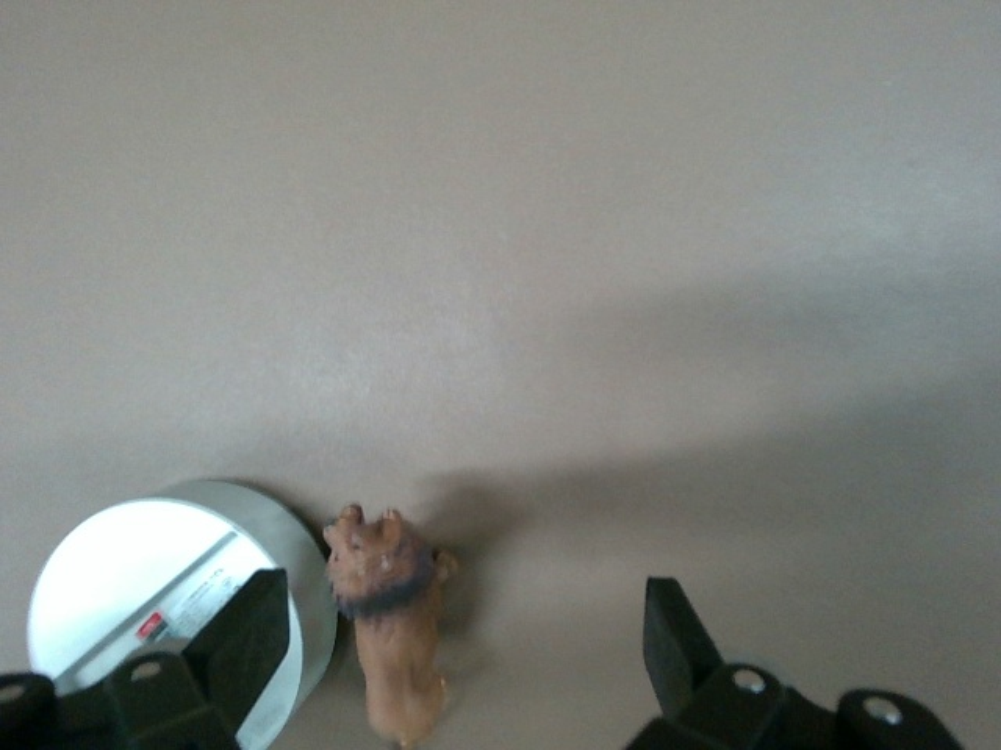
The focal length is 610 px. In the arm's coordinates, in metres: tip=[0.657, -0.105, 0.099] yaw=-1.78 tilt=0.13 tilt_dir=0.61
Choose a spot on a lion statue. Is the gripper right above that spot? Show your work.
Lion statue: at (391, 625)
Going straight down, the gripper lands at: (504, 527)
Gap right in the image: about -0.033 m
Gap up in the image: about -0.019 m
Image right, in the arm's axes = (cos(yaw), sin(yaw)) = (cos(-1.78), sin(-1.78)) = (-0.208, -0.978)
Image up, in the arm's axes = (-sin(yaw), cos(yaw)) = (0.978, -0.208)
Move = gap right * image right + gap up * image up = -0.033 * (-0.208, -0.978) + (-0.019) * (0.978, -0.208) = (-0.012, 0.036) m
Goal = tip + move = (0.657, -0.105) + (-0.012, 0.036) = (0.645, -0.069) m
Length of the move = sqrt((-0.012)^2 + 0.036^2) = 0.038 m
Lined up (within 0.02 m)? 0.038 >= 0.02, so no
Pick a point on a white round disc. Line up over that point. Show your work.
White round disc: at (141, 586)
Going straight down, the gripper lands at: (504, 527)
Gap right in the image: about -0.147 m
Gap up in the image: about -0.019 m
Image right, in the arm's axes = (cos(yaw), sin(yaw)) = (cos(-1.78), sin(-1.78)) = (-0.208, -0.978)
Image up, in the arm's axes = (-sin(yaw), cos(yaw)) = (0.978, -0.208)
Move = gap right * image right + gap up * image up = -0.147 * (-0.208, -0.978) + (-0.019) * (0.978, -0.208) = (0.012, 0.148) m
Goal = tip + move = (0.657, -0.105) + (0.012, 0.148) = (0.669, 0.043) m
Length of the move = sqrt(0.012^2 + 0.148^2) = 0.148 m
Lined up before moving (within 0.02 m)? 0.148 >= 0.02, so no
